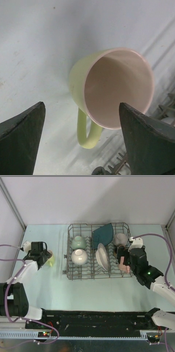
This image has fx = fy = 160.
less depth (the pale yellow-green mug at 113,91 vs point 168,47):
The pale yellow-green mug at 113,91
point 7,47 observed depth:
20 cm
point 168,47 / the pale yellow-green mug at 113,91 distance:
16 cm
